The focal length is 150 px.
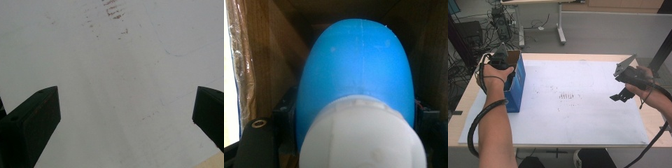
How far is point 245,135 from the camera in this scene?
0.059 metres

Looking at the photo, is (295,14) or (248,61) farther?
(295,14)

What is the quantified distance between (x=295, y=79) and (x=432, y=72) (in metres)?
0.096

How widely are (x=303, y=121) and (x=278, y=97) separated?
0.028 m

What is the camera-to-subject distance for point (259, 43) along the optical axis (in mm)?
77

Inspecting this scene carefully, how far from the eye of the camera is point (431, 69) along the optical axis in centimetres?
7.3

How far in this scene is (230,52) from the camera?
230mm

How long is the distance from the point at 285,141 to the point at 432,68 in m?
0.079

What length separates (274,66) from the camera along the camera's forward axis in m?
0.095

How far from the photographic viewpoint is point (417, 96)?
3.26 inches

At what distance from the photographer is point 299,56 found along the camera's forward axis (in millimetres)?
140

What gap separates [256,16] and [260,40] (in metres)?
0.012

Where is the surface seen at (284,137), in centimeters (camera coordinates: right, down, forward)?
(-2.5, 2.6, 7.3)

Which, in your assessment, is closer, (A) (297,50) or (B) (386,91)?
(B) (386,91)

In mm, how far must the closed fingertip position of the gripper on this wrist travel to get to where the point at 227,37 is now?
225

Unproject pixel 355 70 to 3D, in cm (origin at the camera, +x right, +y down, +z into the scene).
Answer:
(0.8, -0.6, 6.8)

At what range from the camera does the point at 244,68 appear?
67mm

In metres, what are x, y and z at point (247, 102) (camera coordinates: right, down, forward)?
(-0.042, 0.009, 0.071)

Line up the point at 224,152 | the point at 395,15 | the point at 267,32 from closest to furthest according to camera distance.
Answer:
the point at 224,152
the point at 267,32
the point at 395,15

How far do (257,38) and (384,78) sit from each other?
0.215 feet

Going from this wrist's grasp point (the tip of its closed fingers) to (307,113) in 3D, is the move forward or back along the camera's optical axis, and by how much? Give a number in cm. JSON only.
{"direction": "back", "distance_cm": 4.2}

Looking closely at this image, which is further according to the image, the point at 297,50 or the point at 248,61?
the point at 297,50

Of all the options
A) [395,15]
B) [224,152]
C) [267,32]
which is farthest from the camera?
[395,15]

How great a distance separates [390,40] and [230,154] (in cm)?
9.1

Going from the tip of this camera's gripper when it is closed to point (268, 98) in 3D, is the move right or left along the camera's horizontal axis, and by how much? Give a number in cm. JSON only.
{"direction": "left", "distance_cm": 4.2}

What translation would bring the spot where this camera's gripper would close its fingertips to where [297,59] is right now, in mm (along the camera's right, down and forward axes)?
(-41, -28, 21)

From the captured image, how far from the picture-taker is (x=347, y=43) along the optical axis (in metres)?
0.071
